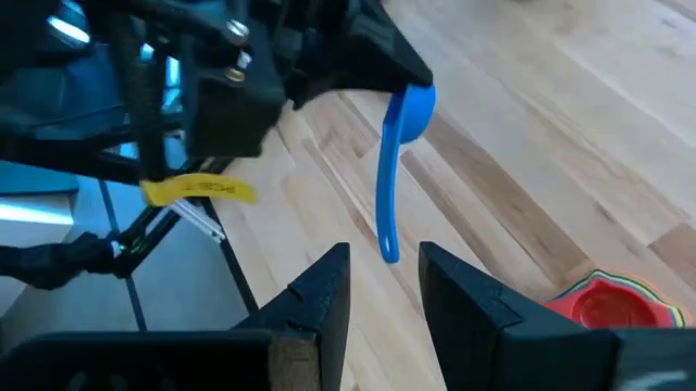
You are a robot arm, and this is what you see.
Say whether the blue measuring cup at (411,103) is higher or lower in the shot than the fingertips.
higher
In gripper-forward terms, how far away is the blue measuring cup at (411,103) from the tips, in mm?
122 millimetres
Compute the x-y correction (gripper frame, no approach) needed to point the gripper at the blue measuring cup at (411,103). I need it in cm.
2.3 centimetres right and 3.4 centimetres up
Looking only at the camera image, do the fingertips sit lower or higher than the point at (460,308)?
higher
